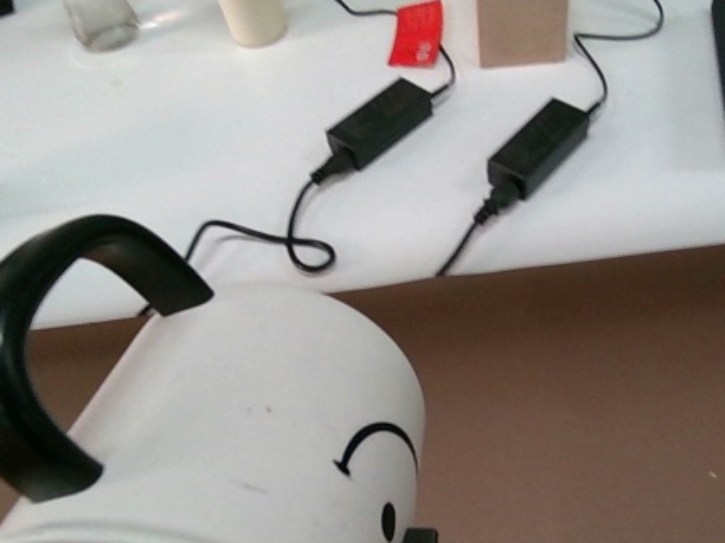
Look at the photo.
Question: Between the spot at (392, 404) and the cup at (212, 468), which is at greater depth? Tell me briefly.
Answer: Probably the spot at (392, 404).

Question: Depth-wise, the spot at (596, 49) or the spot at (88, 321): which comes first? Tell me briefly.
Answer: Going with the spot at (88, 321).

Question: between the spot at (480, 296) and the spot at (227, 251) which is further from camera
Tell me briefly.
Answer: That would be the spot at (227, 251).

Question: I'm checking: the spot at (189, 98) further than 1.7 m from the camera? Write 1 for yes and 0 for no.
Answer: 0

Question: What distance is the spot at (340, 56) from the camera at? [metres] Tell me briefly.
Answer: 0.788 m from the camera.

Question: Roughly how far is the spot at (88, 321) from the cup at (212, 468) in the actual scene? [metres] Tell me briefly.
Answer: Roughly 0.520 m in a straight line.

